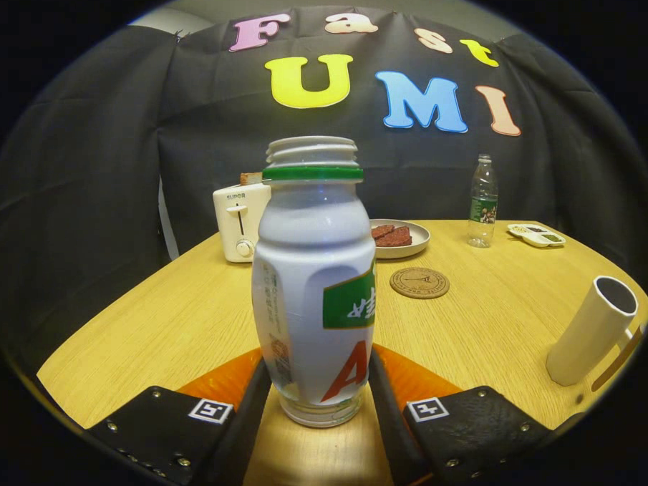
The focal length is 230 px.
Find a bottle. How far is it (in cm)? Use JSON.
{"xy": [312, 285], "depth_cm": 8.3}
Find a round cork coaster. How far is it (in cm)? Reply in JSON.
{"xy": [417, 281], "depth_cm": 34.6}
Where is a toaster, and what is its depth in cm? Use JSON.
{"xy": [242, 199], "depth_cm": 37.2}
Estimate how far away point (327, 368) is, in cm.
9.7
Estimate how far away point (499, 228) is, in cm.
52.6
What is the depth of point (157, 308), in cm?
29.9
